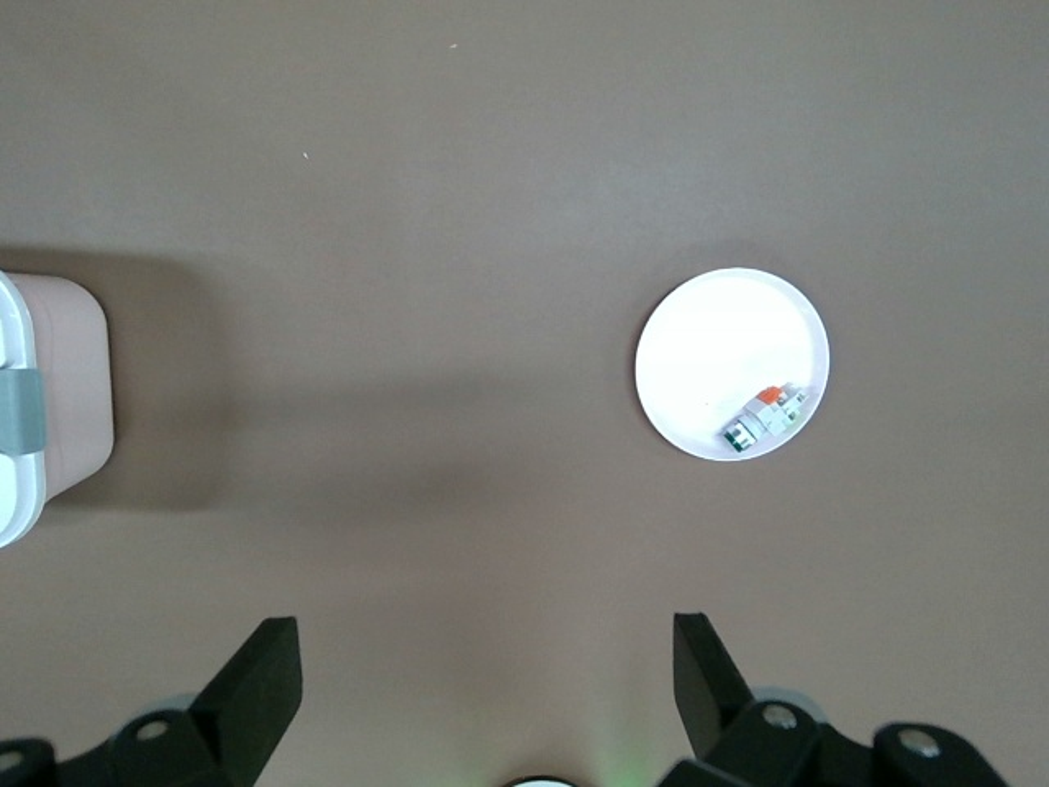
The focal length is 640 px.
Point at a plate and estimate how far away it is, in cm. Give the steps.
Pixel: (695, 346)
Edges: (635, 364), (830, 364)
Size in the image = 830 - 635 = 195 px
Actual size ~ 18.8 cm
Depth = focal length * actual size / size in the image = 640 * 18.8 / 195 = 61.7 cm
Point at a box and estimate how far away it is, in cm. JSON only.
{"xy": [15, 410], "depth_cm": 46.1}
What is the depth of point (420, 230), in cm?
59.5
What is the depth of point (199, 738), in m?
0.10
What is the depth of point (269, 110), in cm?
57.6
